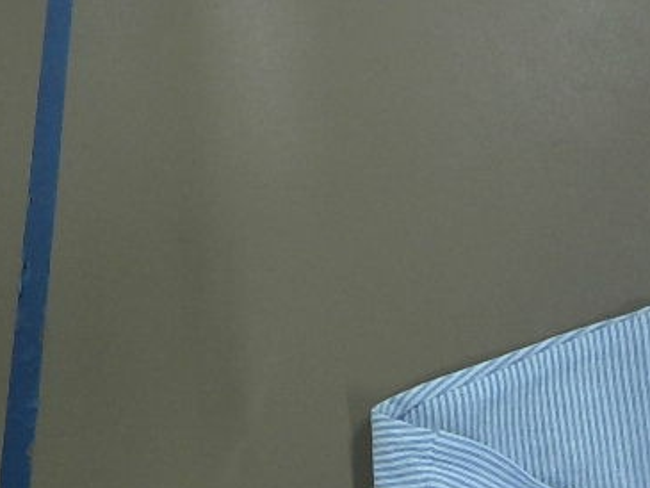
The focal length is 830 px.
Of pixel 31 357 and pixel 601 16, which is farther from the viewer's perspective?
pixel 601 16

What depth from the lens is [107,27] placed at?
316mm

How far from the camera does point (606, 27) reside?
1.085ft

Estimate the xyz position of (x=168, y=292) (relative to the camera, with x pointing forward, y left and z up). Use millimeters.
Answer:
(285, 54, -17)

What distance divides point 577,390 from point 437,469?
0.06 m

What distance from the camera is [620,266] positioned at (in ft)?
0.98

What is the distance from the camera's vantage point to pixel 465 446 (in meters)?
0.26

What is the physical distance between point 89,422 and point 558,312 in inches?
6.49

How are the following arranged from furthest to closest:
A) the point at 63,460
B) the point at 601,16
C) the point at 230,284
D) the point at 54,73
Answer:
the point at 601,16 > the point at 54,73 > the point at 230,284 > the point at 63,460

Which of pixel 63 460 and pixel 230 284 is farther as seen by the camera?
pixel 230 284

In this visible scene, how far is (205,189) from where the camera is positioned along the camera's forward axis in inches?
11.75

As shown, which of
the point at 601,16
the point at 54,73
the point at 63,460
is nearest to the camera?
the point at 63,460

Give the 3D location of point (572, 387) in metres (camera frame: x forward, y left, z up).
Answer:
(0.285, -0.084, -0.049)

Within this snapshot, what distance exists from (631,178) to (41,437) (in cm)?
22.8

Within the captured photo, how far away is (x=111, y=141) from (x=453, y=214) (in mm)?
127

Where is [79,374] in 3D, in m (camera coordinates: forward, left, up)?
(0.275, 0.082, -0.044)

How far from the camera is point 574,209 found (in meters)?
0.31

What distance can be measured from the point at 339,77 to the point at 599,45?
0.10 meters

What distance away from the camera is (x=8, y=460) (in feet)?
0.87

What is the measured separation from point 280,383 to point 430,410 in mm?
51

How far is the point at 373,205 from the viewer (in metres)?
0.30

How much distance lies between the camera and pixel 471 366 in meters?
0.28
